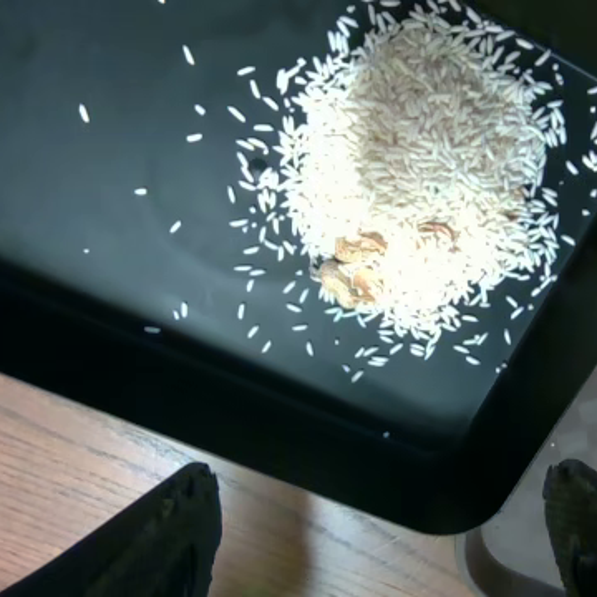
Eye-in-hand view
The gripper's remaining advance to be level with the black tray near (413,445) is 0.116 metres.
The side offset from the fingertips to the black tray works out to 0.016 metres right.
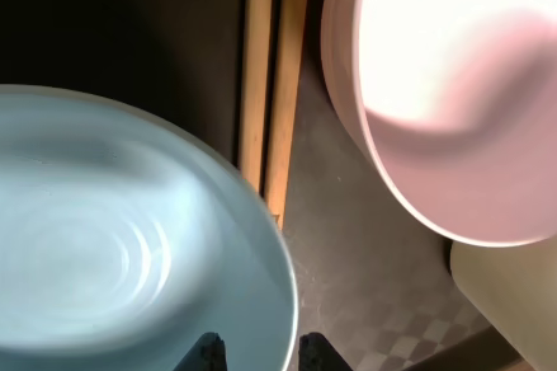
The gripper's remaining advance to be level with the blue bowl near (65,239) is 0.041 metres.
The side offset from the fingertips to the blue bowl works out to 0.060 metres left.
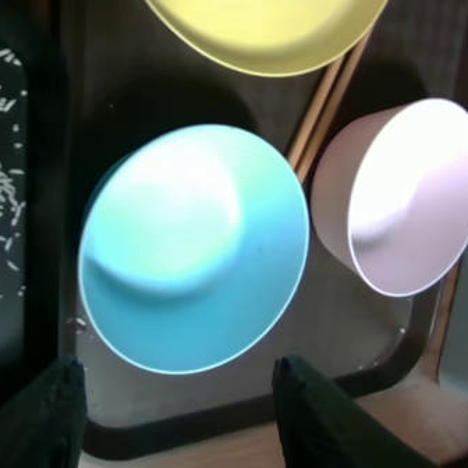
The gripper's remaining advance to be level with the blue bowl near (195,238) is 0.154 metres.
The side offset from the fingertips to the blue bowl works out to 0.011 metres right.
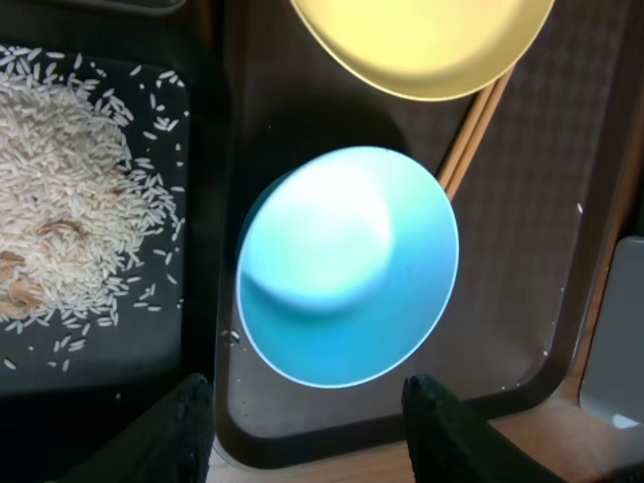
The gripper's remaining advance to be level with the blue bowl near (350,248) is 0.155 metres.
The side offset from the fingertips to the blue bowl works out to 0.027 metres right.
